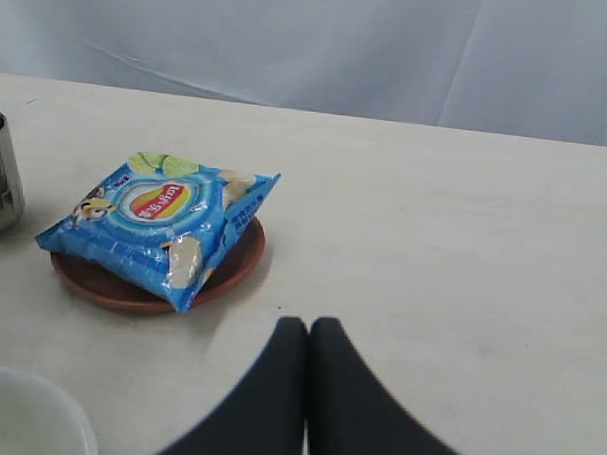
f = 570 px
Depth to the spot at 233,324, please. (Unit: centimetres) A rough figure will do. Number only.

38

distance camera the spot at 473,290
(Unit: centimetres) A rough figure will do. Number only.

44

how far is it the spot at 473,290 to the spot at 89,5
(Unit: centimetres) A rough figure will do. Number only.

77

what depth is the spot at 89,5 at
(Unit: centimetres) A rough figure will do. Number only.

89

